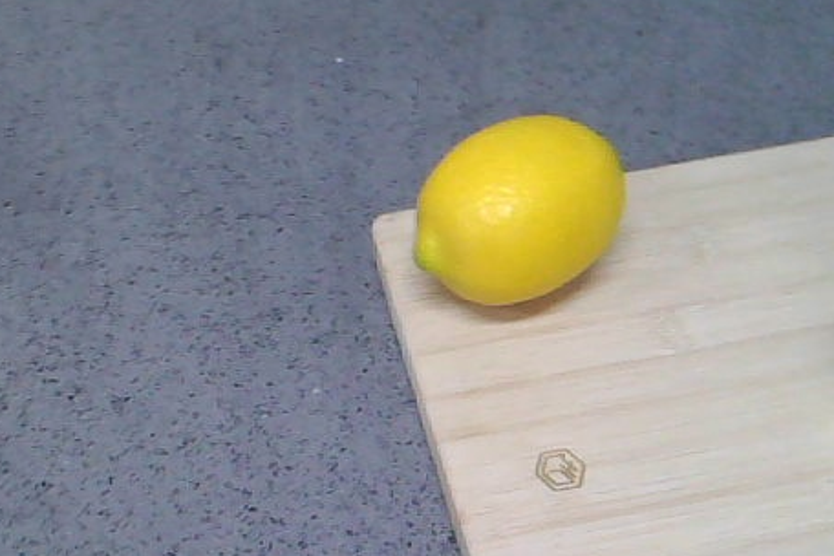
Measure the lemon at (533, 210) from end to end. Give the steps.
Physical size ≈ 7.6 cm
Edges: (417, 210), (622, 210)
Size in the image = 622 − 417 = 205 px
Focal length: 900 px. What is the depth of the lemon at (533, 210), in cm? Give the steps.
Distance from the camera = focal length × physical size ÷ size in the image = 900 × 7.6 ÷ 205 = 33.4 cm
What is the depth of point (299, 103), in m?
0.467
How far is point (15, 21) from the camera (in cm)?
51.7
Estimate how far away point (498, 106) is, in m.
0.459
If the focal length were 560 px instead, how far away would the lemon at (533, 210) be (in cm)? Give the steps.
Distance from the camera = focal length × physical size ÷ size in the image = 560 × 7.6 ÷ 205 = 20.8 cm
